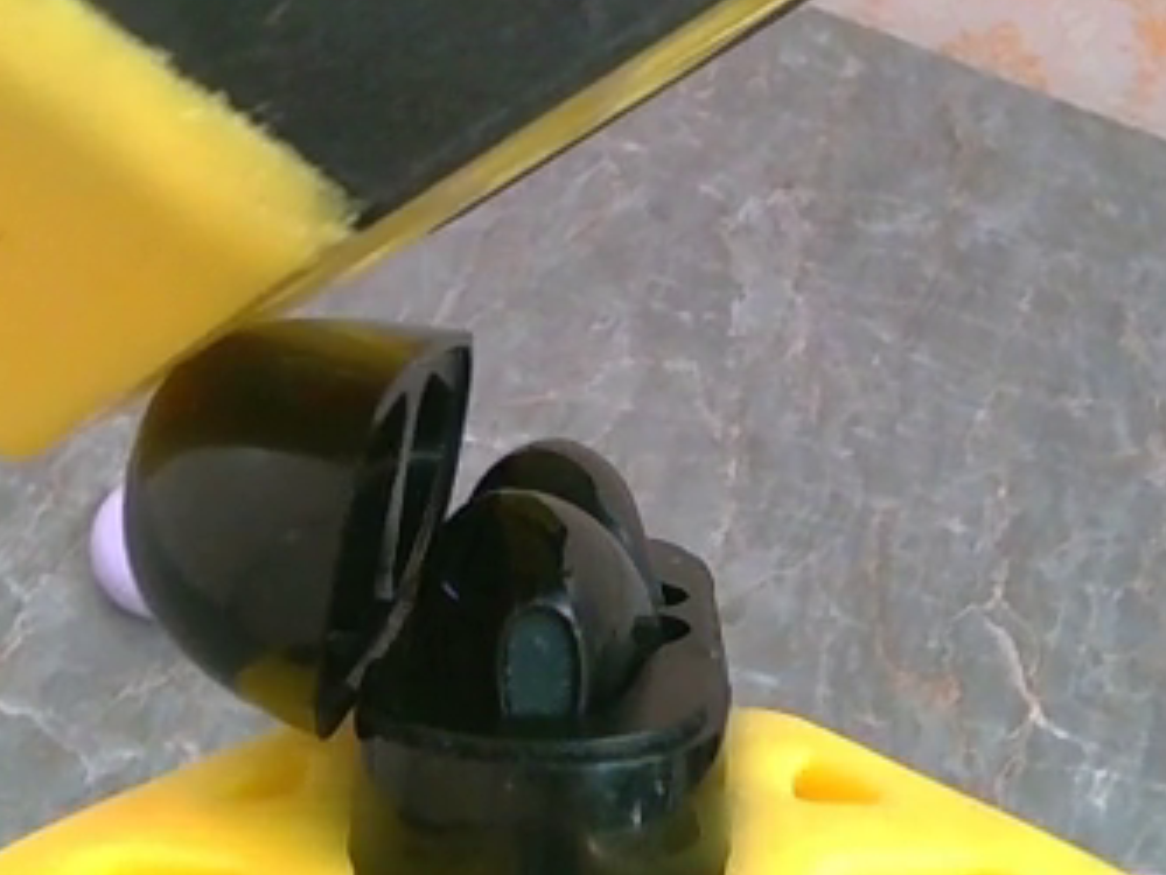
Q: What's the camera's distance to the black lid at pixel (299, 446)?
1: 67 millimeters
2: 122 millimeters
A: 1
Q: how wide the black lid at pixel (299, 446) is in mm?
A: 17 millimeters
